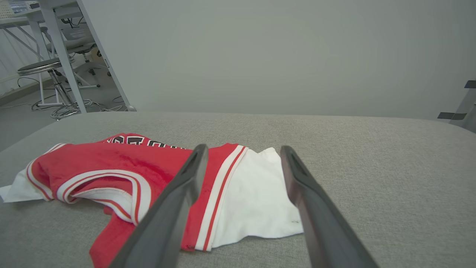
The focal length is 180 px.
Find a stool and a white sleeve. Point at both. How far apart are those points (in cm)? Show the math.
Stool: at (47, 65), depth ≈ 106.2 cm
White sleeve: at (258, 212), depth ≈ 20.2 cm
Difference in the image plane ≈ 130.2 cm
Depth difference = 106.2 - 20.2 = 86.0 cm
Straight-line distance = sqrt(difference in the image plane^2 + depth difference^2) = sqrt(130.2^2 + 86.0^2) = 156.0 cm
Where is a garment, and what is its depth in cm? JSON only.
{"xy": [116, 171], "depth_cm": 22.7}
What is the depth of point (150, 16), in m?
0.57
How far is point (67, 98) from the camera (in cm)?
127.8
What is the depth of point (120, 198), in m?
0.20
